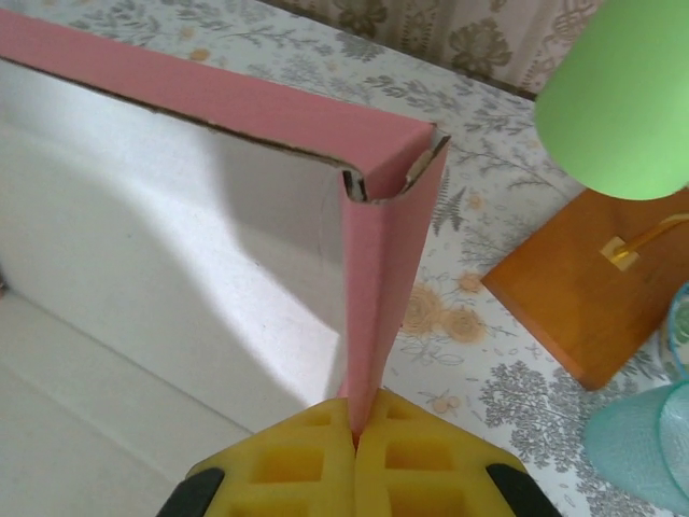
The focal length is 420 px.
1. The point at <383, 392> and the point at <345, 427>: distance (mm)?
15 mm
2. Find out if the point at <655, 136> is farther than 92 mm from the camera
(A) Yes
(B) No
A
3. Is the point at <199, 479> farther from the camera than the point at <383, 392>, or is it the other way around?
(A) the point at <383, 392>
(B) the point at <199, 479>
A
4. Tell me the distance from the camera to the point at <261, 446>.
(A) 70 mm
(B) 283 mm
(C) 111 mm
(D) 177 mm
A
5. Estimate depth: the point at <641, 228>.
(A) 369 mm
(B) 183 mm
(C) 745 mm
A
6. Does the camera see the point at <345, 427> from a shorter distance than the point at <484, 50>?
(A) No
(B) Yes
B
